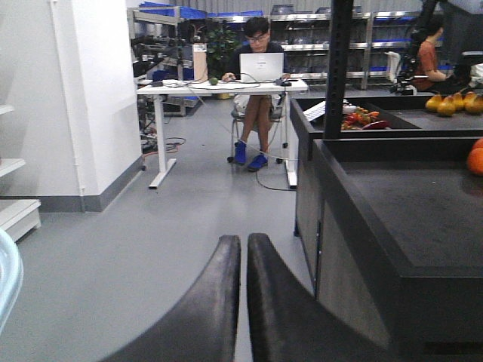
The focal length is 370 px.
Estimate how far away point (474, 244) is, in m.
0.671
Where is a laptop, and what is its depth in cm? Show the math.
Pixel: (262, 67)
Endpoints: (240, 67), (283, 67)
Size in the image = 283 − 240 = 43 px
Physical size ≈ 32.6 cm
Distance = focal length × physical size ÷ size in the image = 370 × 32.6 ÷ 43 = 280.5 cm
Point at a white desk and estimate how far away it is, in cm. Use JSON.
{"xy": [219, 86], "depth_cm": 273.5}
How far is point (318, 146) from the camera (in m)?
1.121
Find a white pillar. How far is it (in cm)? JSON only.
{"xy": [91, 99], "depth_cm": 239.3}
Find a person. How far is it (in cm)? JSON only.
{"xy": [256, 45], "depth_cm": 319.8}
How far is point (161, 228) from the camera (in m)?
2.257
